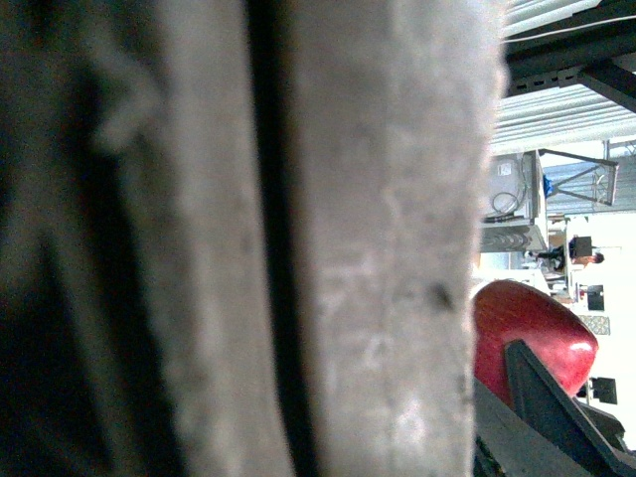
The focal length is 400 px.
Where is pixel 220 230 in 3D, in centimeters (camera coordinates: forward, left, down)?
(5.8, 1.4, -0.2)

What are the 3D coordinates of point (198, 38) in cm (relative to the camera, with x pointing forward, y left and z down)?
(5.2, 1.6, -2.7)

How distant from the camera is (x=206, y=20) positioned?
0.052m

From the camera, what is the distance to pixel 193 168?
5.4cm

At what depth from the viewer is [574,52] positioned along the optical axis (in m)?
0.569

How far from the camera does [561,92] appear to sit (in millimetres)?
651

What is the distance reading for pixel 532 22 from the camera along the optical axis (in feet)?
1.952

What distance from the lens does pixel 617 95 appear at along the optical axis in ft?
1.794

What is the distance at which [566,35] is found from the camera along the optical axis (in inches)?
22.71

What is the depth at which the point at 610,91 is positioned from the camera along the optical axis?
1.806 ft
